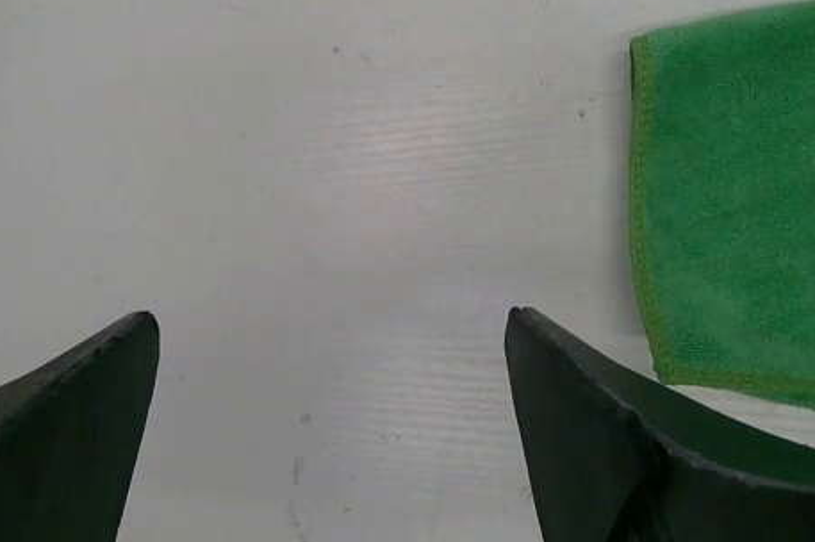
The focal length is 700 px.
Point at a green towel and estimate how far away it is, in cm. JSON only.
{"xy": [782, 150], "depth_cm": 22.6}
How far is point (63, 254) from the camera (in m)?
0.331
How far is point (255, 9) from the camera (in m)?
0.300
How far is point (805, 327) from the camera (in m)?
0.220
